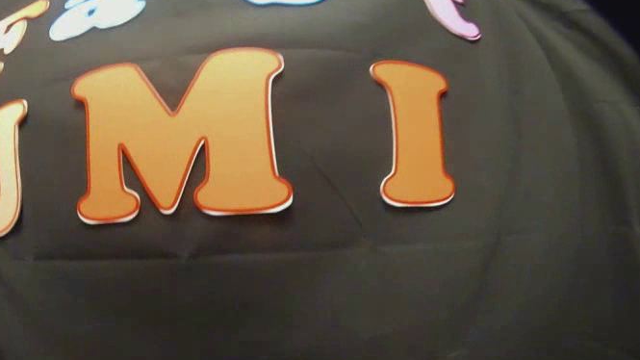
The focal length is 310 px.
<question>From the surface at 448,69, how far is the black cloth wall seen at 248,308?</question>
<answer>About 69.8 cm</answer>
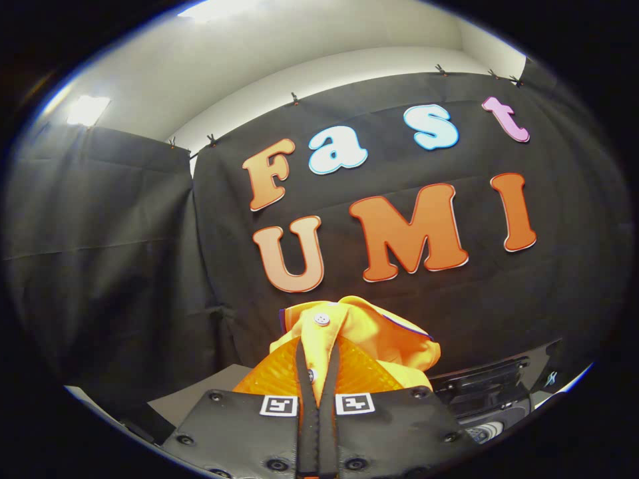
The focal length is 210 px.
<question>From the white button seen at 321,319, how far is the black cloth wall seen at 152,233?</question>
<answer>About 92.6 cm</answer>
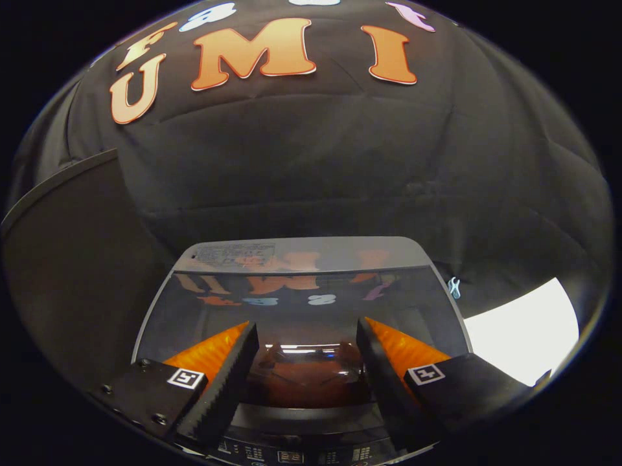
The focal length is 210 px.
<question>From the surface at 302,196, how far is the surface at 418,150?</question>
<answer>About 43.8 cm</answer>
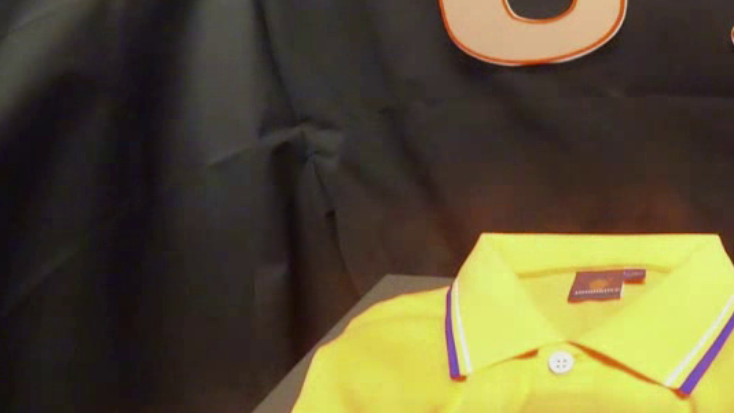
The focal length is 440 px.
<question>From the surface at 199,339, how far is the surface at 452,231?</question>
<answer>About 50.1 cm</answer>
